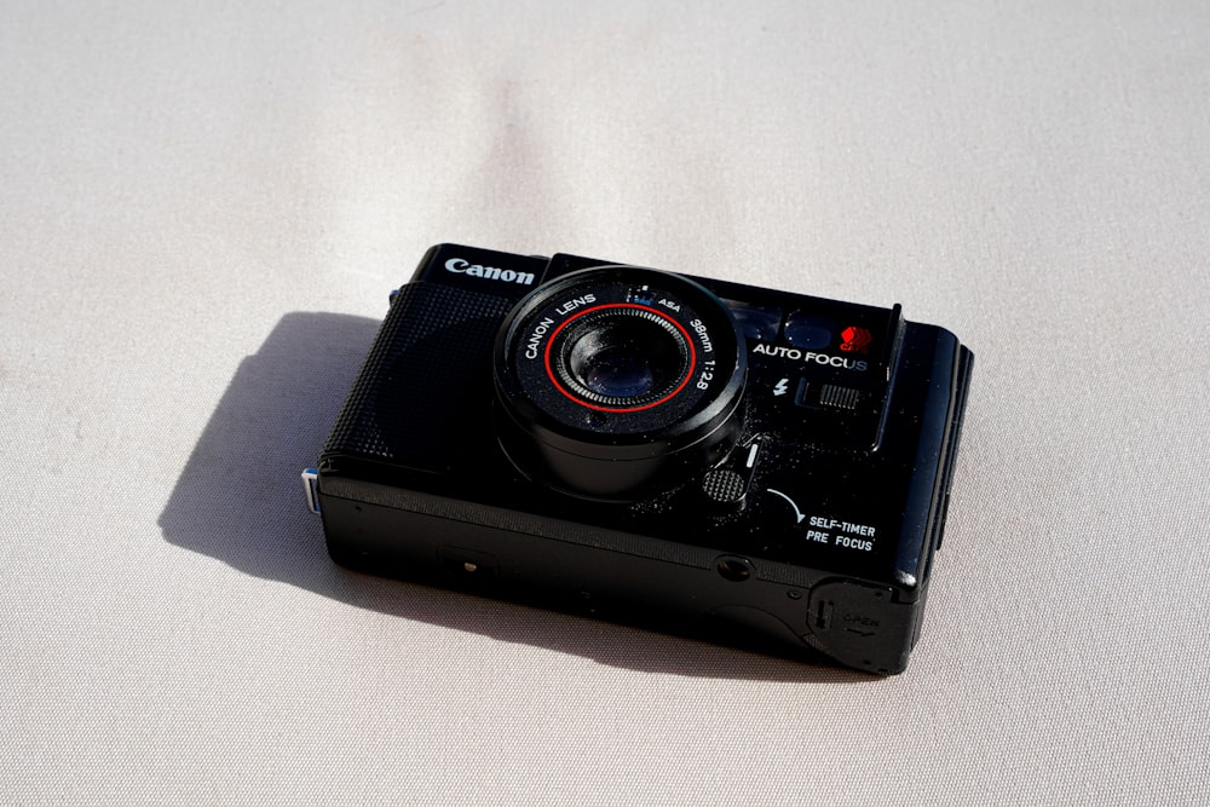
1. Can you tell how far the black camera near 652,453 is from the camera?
approx. 19.7 in
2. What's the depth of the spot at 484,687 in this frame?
approx. 20.5 in
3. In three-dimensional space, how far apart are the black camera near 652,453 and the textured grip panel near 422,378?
approx. 2.3 in
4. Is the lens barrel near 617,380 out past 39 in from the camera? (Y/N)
N
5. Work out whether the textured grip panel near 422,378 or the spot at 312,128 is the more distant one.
the spot at 312,128
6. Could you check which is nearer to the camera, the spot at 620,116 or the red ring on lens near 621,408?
the red ring on lens near 621,408
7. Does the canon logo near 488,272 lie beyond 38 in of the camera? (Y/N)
N
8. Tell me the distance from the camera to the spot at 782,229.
approx. 24.7 in
